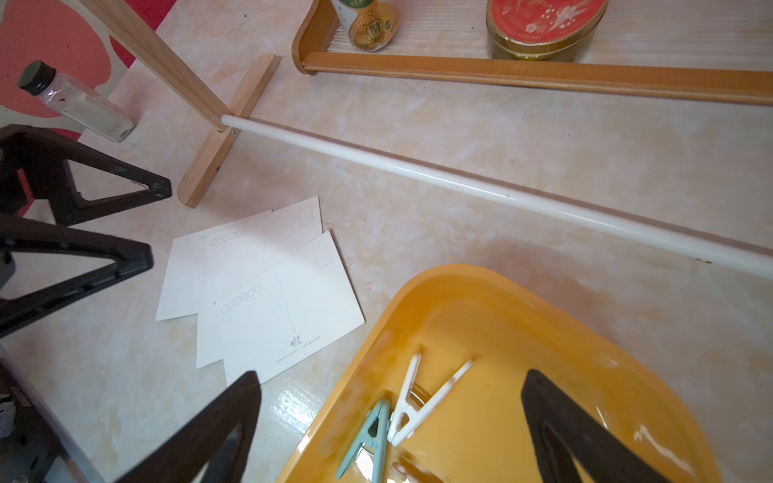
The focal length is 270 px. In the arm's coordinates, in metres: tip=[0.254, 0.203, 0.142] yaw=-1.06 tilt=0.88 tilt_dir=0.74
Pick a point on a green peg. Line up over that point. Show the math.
Green peg: at (373, 435)
Spot straight below the gripper: (432, 367)
Offset right in the picture ≈ -0.045 m
Offset up in the picture ≈ -0.043 m
Picture right, in the arm's axes = (cos(yaw), sin(yaw)) = (cos(-1.06), sin(-1.06)) = (0.489, -0.872)
Picture up, in the arm's axes = (-sin(yaw), cos(yaw)) = (0.872, 0.489)
Move = offset right × picture right + offset up × picture up = -0.045 × (0.489, -0.872) + (-0.043) × (0.872, 0.489) = (-0.060, 0.018) m
Goal = tip + move = (0.254, 0.203) + (-0.060, 0.018) = (0.194, 0.221) m
Length of the move = √((-0.060)² + 0.018²) = 0.063 m
Lined up to begin with (within 0.02 m)? 0.063 ≥ 0.02, so no
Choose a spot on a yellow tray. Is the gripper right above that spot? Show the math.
Yellow tray: at (544, 318)
Spot straight below the gripper: (432, 367)
Offset right in the picture ≈ 0.070 m
Offset up in the picture ≈ 0.027 m
Picture right, in the arm's axes = (cos(yaw), sin(yaw)) = (cos(-1.06), sin(-1.06)) = (0.489, -0.872)
Picture up, in the arm's axes = (-sin(yaw), cos(yaw)) = (0.872, 0.489)
Move = offset right × picture right + offset up × picture up = 0.070 × (0.489, -0.872) + 0.027 × (0.872, 0.489) = (0.058, -0.048) m
Goal = tip + move = (0.254, 0.203) + (0.058, -0.048) = (0.312, 0.155) m
Length of the move = √(0.058² + (-0.048)²) = 0.075 m
Lined up (within 0.02 m)? 0.075 ≥ 0.02, so no
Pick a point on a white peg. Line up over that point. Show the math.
White peg: at (404, 397)
Spot straight below the gripper: (432, 367)
Offset right in the picture ≈ -0.021 m
Offset up in the picture ≈ -0.019 m
Picture right, in the arm's axes = (cos(yaw), sin(yaw)) = (cos(-1.06), sin(-1.06)) = (0.489, -0.872)
Picture up, in the arm's axes = (-sin(yaw), cos(yaw)) = (0.872, 0.489)
Move = offset right × picture right + offset up × picture up = -0.021 × (0.489, -0.872) + (-0.019) × (0.872, 0.489) = (-0.027, 0.009) m
Goal = tip + move = (0.254, 0.203) + (-0.027, 0.009) = (0.227, 0.212) m
Length of the move = √((-0.027)² + 0.009²) = 0.028 m
Lined up to begin with (within 0.02 m)? 0.028 ≥ 0.02, so no
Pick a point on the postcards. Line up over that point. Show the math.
Postcards: at (268, 284)
Spot straight below the gripper: (432, 367)
Offset right in the picture ≈ -0.164 m
Offset up in the picture ≈ 0.069 m
Picture right, in the arm's axes = (cos(yaw), sin(yaw)) = (cos(-1.06), sin(-1.06)) = (0.489, -0.872)
Picture up, in the arm's axes = (-sin(yaw), cos(yaw)) = (0.872, 0.489)
Move = offset right × picture right + offset up × picture up = -0.164 × (0.489, -0.872) + 0.069 × (0.872, 0.489) = (-0.020, 0.177) m
Goal = tip + move = (0.254, 0.203) + (-0.020, 0.177) = (0.234, 0.380) m
Length of the move = √((-0.020)² + 0.177²) = 0.178 m
Lined up to begin with (within 0.02 m)? 0.178 ≥ 0.02, so no
